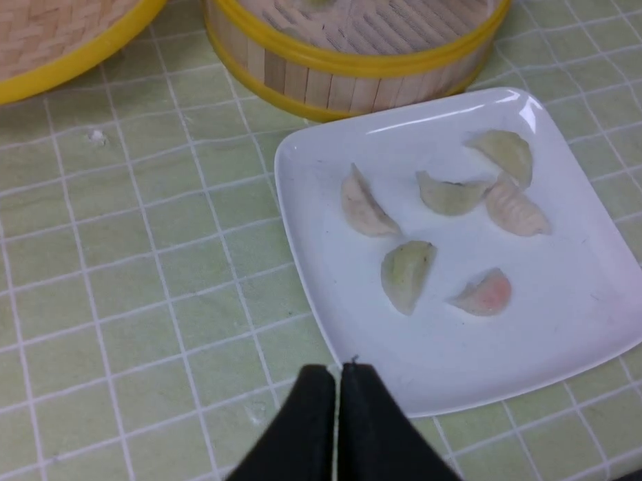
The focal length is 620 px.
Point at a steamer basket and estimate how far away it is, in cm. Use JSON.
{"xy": [355, 57], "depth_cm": 44.6}
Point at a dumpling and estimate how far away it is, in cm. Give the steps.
Location: (407, 262)
Edges: (391, 303), (416, 240)
Apparent size = sqrt((416 - 391)^2 + (303 - 240)^2) = 68 px
Actual size: about 4.8 cm
Distance = focal length * actual size / apparent size = 620 * 4.8 / 68 = 43.8 cm
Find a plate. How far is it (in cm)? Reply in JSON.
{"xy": [456, 360], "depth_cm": 41.8}
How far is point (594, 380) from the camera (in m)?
0.425
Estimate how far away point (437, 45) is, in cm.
50.6
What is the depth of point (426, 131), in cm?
49.3
